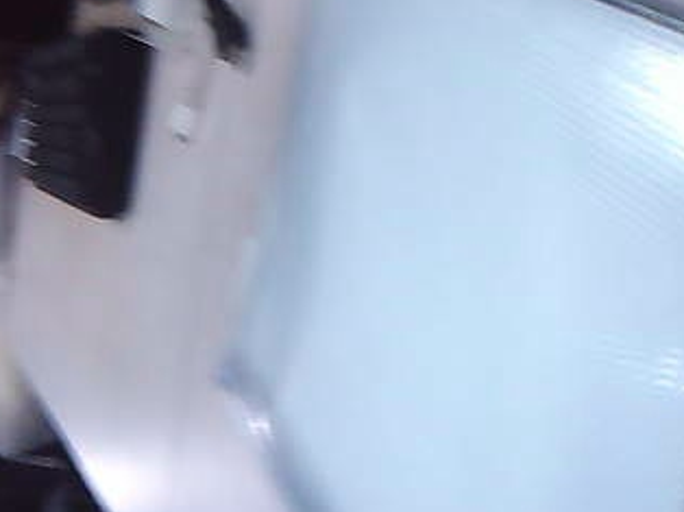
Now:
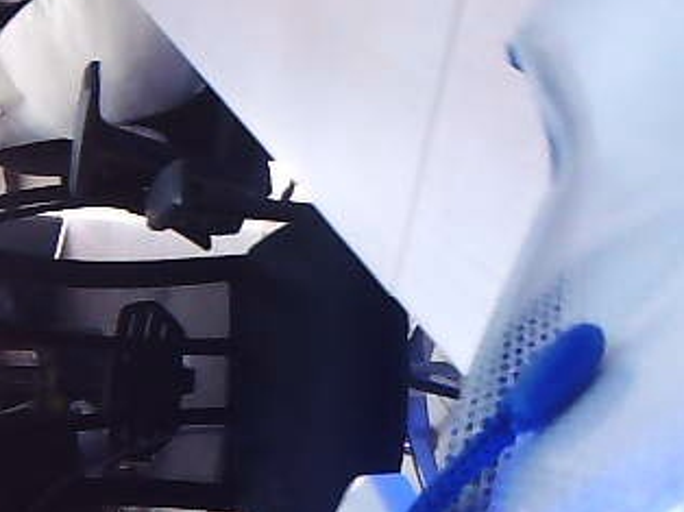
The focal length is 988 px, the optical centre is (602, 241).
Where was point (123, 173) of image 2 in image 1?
[18, 505]
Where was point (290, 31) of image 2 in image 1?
[100, 359]
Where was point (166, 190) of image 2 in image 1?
out of view
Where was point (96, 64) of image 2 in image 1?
out of view
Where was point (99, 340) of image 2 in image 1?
out of view
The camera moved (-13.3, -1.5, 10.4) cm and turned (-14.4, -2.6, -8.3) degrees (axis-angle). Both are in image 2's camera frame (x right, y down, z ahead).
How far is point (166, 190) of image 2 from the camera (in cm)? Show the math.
Same point in image 1: out of view, so can't triangulate
Depth ~ 149.3 cm
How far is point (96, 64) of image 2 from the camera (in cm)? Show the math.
Same point in image 1: out of view, so can't triangulate
Depth ~ 171.3 cm
